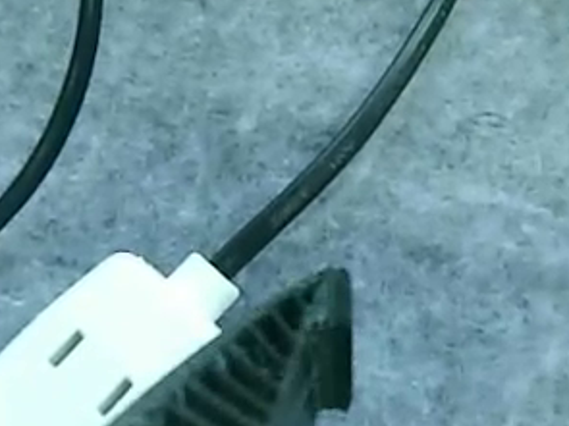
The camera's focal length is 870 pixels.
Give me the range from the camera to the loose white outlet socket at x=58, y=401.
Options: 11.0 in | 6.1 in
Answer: 6.1 in
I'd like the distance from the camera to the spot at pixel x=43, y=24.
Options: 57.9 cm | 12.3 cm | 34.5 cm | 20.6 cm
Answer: 20.6 cm
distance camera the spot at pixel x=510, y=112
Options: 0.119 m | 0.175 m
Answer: 0.175 m
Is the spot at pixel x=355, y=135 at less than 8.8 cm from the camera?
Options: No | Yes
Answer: No
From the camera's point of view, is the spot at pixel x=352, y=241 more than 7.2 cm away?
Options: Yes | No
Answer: Yes
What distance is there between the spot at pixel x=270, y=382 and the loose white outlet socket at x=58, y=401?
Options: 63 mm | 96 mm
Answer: 63 mm
